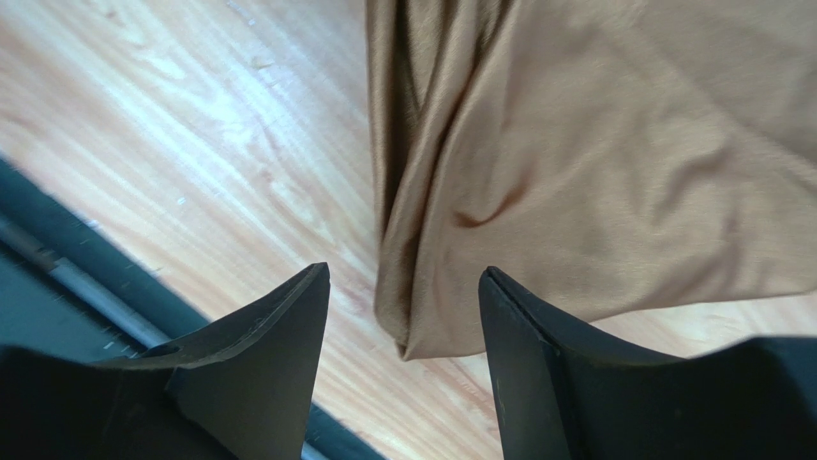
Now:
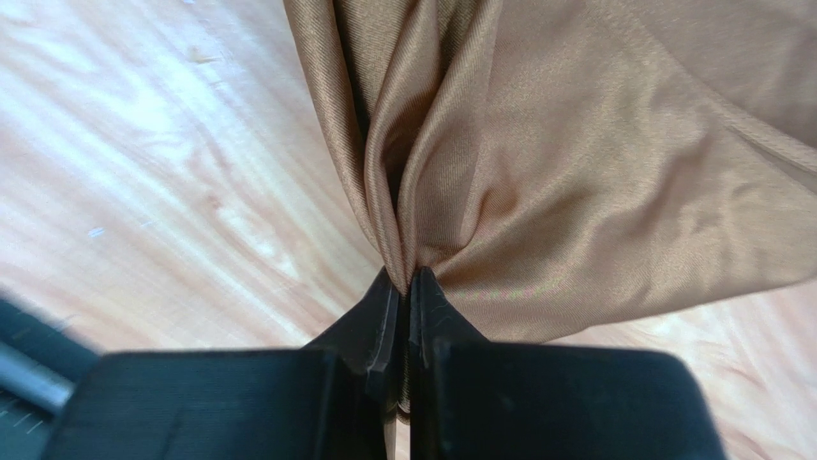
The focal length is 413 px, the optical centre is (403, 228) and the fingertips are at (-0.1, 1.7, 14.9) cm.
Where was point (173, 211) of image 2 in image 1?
[237, 184]
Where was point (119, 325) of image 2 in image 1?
[195, 275]
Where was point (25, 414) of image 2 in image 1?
[126, 346]
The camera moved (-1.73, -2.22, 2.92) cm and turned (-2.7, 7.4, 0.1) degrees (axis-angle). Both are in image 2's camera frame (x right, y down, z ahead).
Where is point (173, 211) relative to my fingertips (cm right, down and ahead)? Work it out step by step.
In image 1: (237, 184)
Lens distortion: small
Corrected for the turn = (237, 184) rotated by (2.7, -7.4, -0.1) degrees = (170, 161)
Disparity in y = 161 - 211 = -50 px
Pixels from centre = 161 - 228 = -67 px
Depth = (focal length · move down - pixels from centre · move ahead) / disparity = (413 · (-2.22) - (-67) · 2.92) / (-50) = (-916.86 - (-195.64)) / (-50) = -721.22 / (-50) = 14.4 cm
Right of the camera = (x - centre x) · depth / focal length = (173 - 403) · 14.4 / 413 = -8.0 cm
Down from the camera = (y - centre y) · depth / focal length = (211 - 228) · 14.4 / 413 = -0.6 cm
Offset = (right, down, depth) - fingertips = (-8.0, -0.6, 14.4) - (-0.1, 1.7, 14.9) = (-7.9, -2.3, -0.5) cm
Between the fingers? no
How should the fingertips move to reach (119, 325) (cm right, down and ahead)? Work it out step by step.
In image 1: (195, 275)
Lens distortion: small
Corrected for the turn = (195, 275) rotated by (2.7, -7.4, -0.1) degrees = (124, 259)
Disparity in y = 259 - 325 = -66 px
Pixels from centre = 259 - 228 = 31 px
Depth = (focal length · move down - pixels from centre · move ahead) / disparity = (413 · (-2.22) - 31 · 2.92) / (-66) = (-916.86 - 90.52) / (-66) = -1007.38 / (-66) = 15.3 cm
Right of the camera ≈ -10.7 cm
Down from the camera ≈ 3.6 cm
Offset = (right, down, depth) - fingertips = (-10.7, 3.6, 15.3) - (-0.1, 1.7, 14.9) = (-10.6, 1.9, 0.4) cm
Between the fingers? no
